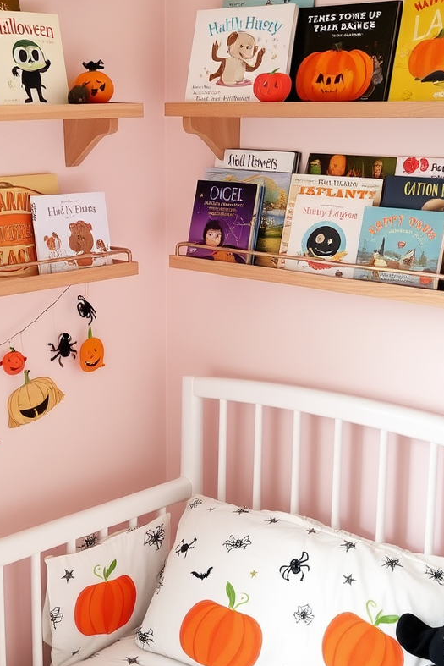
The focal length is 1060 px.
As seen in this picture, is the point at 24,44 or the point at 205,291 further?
the point at 205,291

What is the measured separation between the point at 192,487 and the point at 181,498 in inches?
1.5

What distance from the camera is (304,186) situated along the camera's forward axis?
220 cm

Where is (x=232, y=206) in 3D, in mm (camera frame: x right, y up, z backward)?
(22, 275, -2312)

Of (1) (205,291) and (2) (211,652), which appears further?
(1) (205,291)

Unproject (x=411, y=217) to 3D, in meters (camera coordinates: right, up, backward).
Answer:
(0.36, 0.22, -2.01)

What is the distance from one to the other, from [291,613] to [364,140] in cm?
95

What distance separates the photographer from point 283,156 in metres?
2.27

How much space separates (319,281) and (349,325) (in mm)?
212

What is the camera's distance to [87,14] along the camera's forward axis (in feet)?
7.50

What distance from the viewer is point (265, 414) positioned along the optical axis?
2455 millimetres

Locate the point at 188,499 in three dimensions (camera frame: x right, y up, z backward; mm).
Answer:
(-80, -390, -2496)

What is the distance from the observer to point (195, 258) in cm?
237

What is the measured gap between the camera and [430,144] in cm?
208

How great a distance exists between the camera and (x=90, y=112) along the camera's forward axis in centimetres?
206

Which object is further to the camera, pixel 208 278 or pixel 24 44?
pixel 208 278

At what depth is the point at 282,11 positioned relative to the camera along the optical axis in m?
2.15

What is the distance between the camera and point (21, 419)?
7.42ft

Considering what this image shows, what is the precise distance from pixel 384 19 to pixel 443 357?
26.2 inches

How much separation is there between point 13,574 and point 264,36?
126 cm

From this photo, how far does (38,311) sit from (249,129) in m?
0.62
